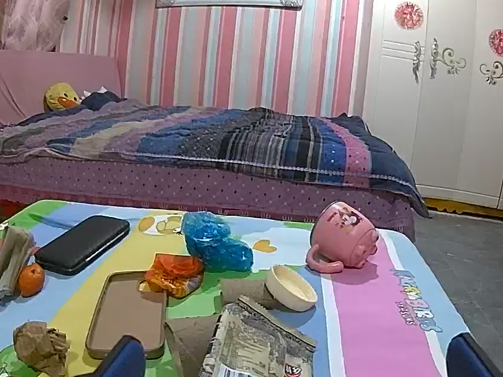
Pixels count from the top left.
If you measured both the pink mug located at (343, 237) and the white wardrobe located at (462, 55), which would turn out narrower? the pink mug
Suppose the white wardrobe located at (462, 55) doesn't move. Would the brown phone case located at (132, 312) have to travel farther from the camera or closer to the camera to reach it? farther
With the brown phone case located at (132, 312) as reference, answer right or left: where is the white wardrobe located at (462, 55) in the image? right
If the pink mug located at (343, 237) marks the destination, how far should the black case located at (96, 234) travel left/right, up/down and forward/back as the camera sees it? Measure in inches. 13.8 inches to the right / 0.1 inches down / 0.1 inches back
